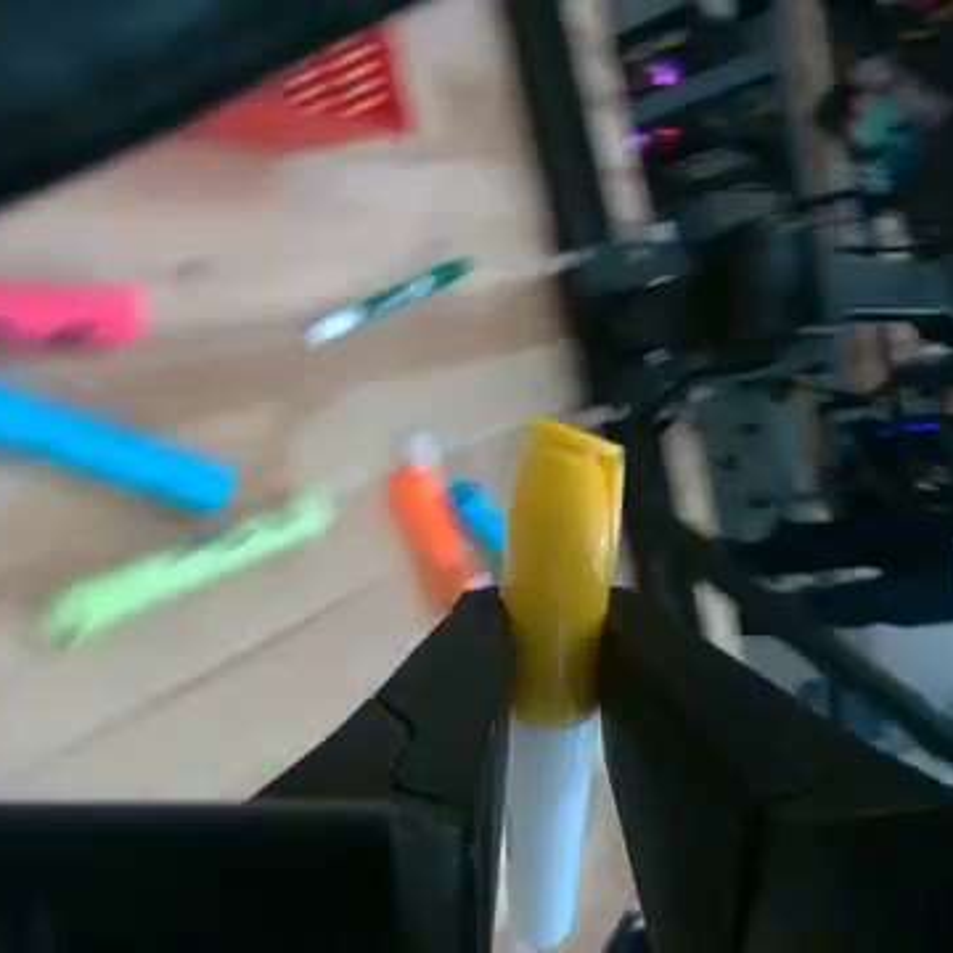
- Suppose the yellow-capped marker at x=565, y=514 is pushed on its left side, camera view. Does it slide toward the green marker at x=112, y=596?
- No
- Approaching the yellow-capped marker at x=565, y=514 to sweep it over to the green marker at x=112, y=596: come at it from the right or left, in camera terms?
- Right
